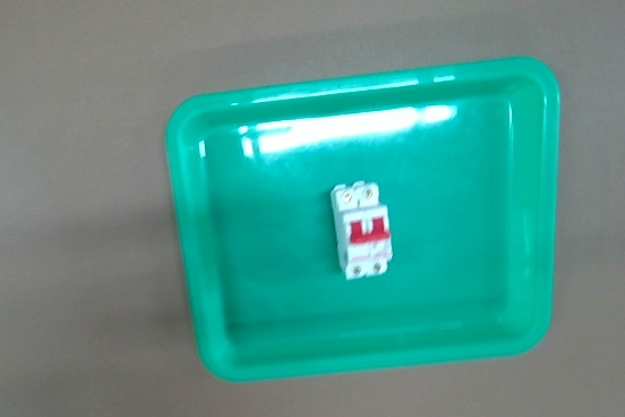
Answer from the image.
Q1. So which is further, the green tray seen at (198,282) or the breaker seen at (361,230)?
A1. The green tray

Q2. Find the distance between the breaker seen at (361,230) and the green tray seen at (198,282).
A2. 0.155 m

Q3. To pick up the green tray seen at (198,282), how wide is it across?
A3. 0.338 m

